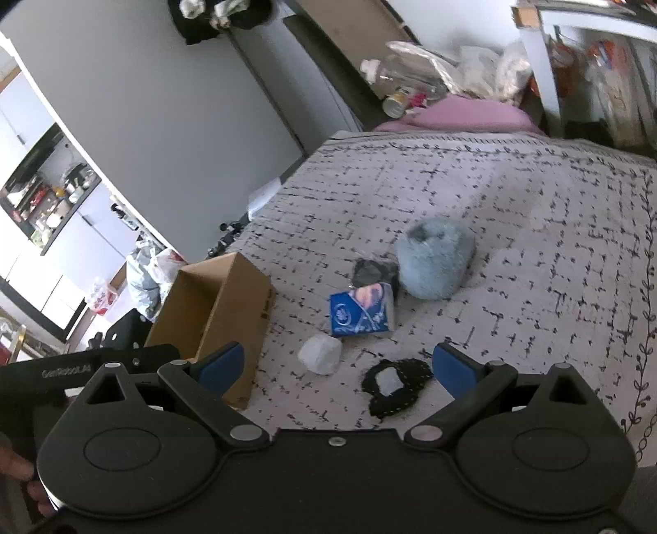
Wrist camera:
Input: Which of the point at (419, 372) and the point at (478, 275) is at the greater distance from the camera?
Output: the point at (478, 275)
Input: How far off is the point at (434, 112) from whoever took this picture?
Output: 0.581 m
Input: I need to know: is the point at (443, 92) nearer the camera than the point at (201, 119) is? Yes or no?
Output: yes
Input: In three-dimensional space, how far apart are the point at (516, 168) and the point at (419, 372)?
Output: 0.324 m
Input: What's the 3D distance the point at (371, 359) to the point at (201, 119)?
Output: 1.448 m
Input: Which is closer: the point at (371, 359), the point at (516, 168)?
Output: the point at (371, 359)
